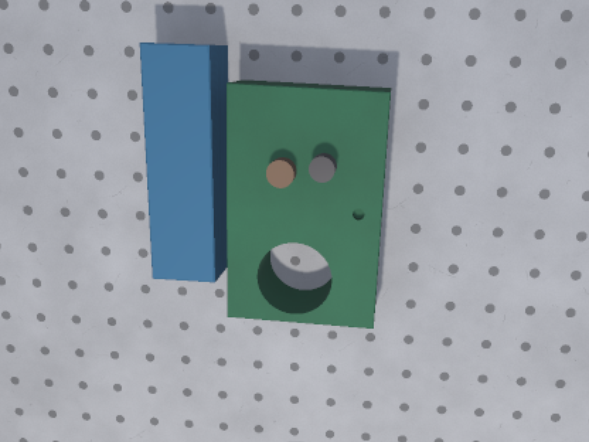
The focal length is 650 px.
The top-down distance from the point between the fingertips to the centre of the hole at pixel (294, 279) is 5.6 cm.
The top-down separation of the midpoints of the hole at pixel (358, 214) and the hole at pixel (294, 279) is 5.2 cm.
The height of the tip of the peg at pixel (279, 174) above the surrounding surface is 1.0 cm.
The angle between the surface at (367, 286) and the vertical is 90°.
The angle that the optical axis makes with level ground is 73°.
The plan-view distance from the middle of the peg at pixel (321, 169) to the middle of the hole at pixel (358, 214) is 3.2 cm.
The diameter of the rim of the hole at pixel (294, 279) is 4.2 cm.
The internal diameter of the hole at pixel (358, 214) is 0.6 cm.
